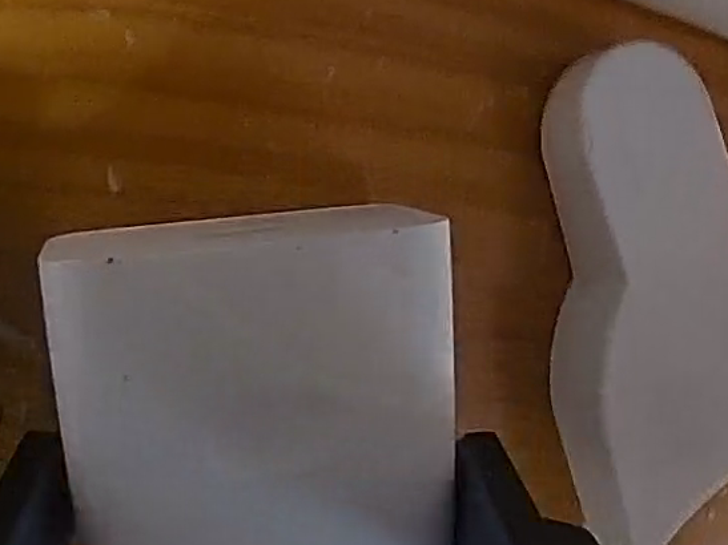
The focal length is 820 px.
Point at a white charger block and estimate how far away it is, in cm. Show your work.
Pixel: (254, 382)
Edges: (66, 446), (454, 408)
Span in pixels = √((454 - 66)² + (446 - 408)²) = 390 px
Physical span ≈ 4.9 cm
Distance from the camera = focal length × physical span / span in pixels = 820 × 4.9 / 390 = 10.3 cm
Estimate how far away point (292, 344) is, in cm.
9.6
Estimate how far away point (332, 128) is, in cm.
12.8
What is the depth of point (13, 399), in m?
0.12
